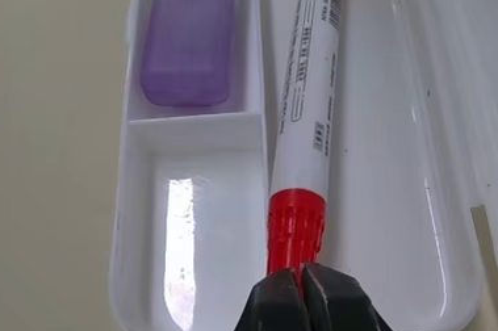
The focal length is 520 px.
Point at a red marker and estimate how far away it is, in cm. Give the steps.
Position in the image: (301, 160)
Edge pixels: (282, 107), (333, 111)
Size in the image = sqrt((333 - 282)^2 + (111 - 107)^2) = 51 px
Physical size: about 1.3 cm
Distance = focal length * physical size / size in the image = 520 * 1.3 / 51 = 13.3 cm
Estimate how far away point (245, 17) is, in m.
0.161
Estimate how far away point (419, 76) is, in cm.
15.4
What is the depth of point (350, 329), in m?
0.072
